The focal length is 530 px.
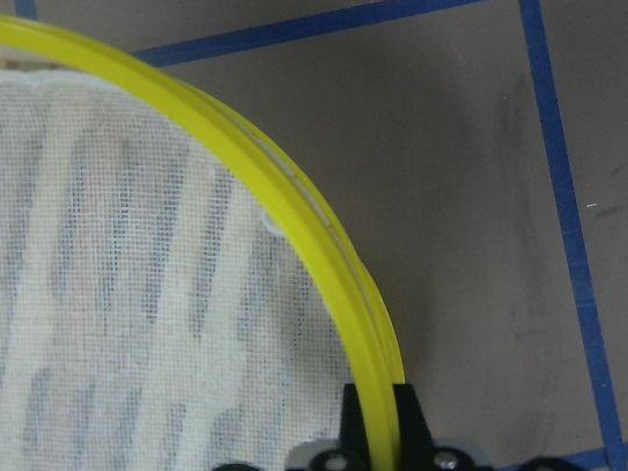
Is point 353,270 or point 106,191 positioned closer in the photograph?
point 353,270

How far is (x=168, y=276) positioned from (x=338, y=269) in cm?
7.3

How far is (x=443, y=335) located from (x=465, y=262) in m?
0.037

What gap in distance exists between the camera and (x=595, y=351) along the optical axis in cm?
25.8

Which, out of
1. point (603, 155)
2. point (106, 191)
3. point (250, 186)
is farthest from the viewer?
point (603, 155)

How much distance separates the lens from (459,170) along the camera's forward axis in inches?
10.10

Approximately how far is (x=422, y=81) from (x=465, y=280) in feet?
0.326

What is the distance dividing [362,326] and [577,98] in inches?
7.52

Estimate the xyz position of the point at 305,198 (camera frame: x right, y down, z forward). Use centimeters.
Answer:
(-0.2, -0.9, 13.2)

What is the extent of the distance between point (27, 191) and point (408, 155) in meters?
0.162

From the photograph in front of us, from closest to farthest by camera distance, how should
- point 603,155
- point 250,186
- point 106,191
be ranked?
1. point 250,186
2. point 106,191
3. point 603,155

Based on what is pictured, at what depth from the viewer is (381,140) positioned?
0.845 ft

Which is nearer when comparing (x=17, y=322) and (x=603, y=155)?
(x=17, y=322)

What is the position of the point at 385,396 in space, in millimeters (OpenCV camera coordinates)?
(17, 38, 128)

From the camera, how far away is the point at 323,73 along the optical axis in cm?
25.7

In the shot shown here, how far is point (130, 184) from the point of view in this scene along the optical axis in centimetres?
17.6

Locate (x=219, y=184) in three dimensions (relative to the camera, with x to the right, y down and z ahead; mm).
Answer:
(-30, -16, 170)

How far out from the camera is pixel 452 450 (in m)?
0.116

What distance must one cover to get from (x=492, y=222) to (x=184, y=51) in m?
0.171

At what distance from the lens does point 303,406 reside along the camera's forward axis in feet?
0.567

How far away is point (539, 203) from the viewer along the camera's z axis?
0.838 feet

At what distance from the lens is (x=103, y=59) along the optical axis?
131 mm

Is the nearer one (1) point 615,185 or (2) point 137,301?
(2) point 137,301
